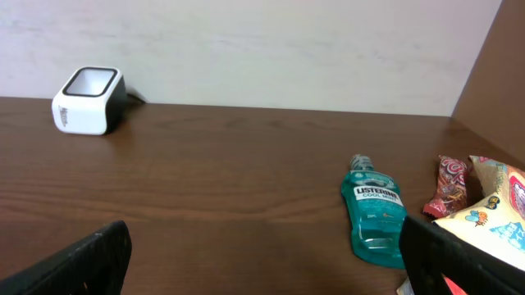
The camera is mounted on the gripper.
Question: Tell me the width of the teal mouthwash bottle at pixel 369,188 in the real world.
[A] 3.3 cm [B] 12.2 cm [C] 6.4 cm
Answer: C

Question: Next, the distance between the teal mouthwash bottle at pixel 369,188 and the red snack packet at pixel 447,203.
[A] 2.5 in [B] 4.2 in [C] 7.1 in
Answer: B

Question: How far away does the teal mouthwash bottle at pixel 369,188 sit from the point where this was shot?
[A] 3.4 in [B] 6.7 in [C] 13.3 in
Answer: C

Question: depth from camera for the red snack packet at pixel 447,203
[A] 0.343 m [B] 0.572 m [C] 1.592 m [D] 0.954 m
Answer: A

